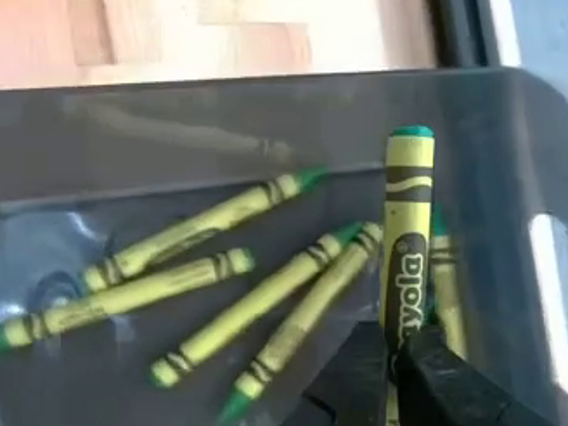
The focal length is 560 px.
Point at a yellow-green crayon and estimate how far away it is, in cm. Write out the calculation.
Pixel: (310, 262)
Edges: (154, 381), (357, 224)
Size in pixels = sqrt((357 - 154)**2 + (381 - 224)**2) = 257 px
Physical size ~ 9.4 cm
Distance from the camera = focal length * physical size / size in pixels = 560 * 9.4 / 257 = 20.5 cm
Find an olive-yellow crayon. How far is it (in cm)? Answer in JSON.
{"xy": [26, 328], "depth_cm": 18.4}
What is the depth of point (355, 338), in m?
0.10
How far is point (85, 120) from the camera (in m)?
0.20
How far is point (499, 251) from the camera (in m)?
0.23
